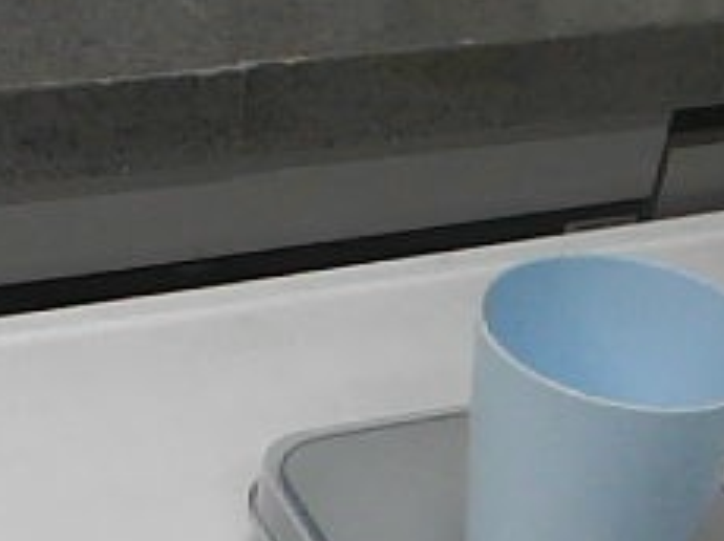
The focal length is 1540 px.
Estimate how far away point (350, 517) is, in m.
0.459
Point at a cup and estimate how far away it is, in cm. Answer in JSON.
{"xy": [621, 372], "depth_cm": 43.1}
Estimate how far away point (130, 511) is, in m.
0.512
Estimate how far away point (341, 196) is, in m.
0.649
